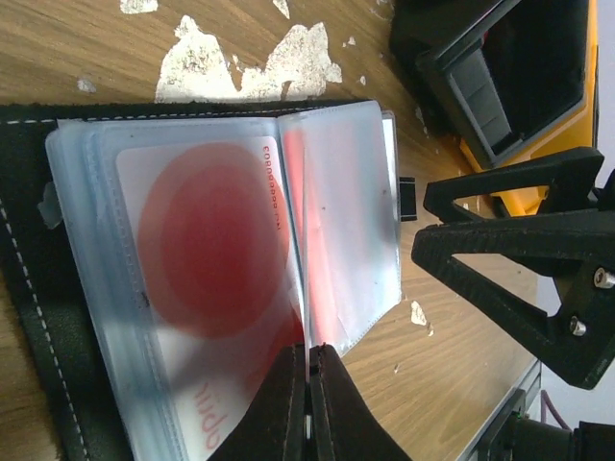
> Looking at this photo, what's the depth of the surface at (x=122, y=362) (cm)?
8.6 centimeters.
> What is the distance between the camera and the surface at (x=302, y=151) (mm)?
128 millimeters.
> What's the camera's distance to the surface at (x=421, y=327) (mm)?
246 millimeters.
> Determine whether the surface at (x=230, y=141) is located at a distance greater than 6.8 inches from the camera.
No.
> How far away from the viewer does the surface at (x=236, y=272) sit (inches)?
4.2 inches.
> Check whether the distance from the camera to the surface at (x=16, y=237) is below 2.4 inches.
No.
